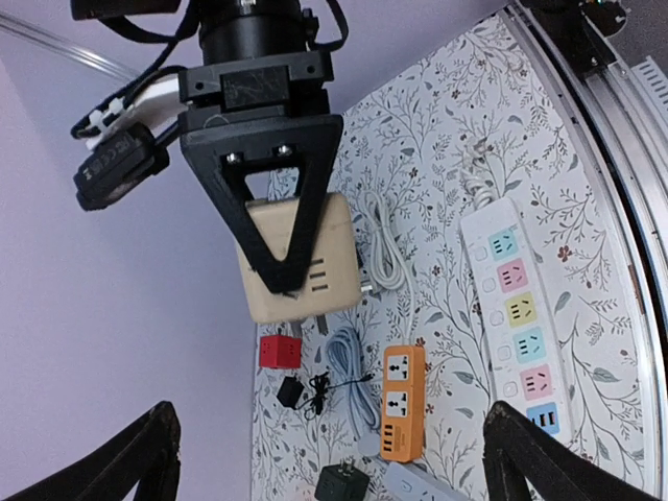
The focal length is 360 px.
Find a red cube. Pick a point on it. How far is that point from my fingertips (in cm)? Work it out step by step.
Where the fingertips would meet: at (332, 429), depth ≈ 9.3 cm
Red cube: at (279, 350), depth ≈ 61.9 cm
Forward = object depth - fingertip depth = 61.9 - 9.3 = 52.6 cm
Right of the fingertips ≈ -9.3 cm
Down from the fingertips ≈ 13.7 cm
Total distance = √(forward² + right² + down²) = √(52.6² + (-9.3)² + 13.7²) = 55.1 cm
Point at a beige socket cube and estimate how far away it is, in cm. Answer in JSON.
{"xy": [330, 289], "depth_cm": 17.8}
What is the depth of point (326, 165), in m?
0.149
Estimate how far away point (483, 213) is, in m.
0.426
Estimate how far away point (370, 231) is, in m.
0.616
